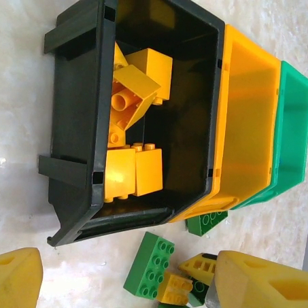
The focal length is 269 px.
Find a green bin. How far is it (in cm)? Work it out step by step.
Pixel: (294, 129)
Edges: (265, 201), (307, 78)
Apparent size = √((307 - 265)² + (201 - 78)²) = 130 px
True size ≈ 18.0 cm
Depth = focal length · true size / apparent size = 269 · 18.0 / 130 = 37.2 cm
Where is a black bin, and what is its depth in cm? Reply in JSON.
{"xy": [77, 102], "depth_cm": 17.4}
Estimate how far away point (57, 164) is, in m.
0.18
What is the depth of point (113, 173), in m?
0.21
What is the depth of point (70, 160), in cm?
17.9
